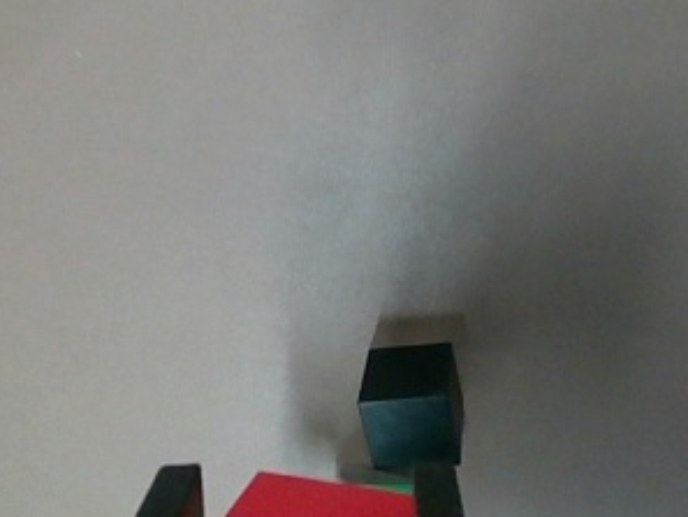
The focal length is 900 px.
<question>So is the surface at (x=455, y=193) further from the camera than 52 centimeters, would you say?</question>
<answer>no</answer>
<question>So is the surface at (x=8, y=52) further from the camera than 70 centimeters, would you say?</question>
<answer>no</answer>
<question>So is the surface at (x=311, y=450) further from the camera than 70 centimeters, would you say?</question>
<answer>no</answer>
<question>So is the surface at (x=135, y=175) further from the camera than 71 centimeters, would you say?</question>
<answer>no</answer>
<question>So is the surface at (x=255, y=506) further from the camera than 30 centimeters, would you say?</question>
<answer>no</answer>
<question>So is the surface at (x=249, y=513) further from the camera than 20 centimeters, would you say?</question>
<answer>no</answer>
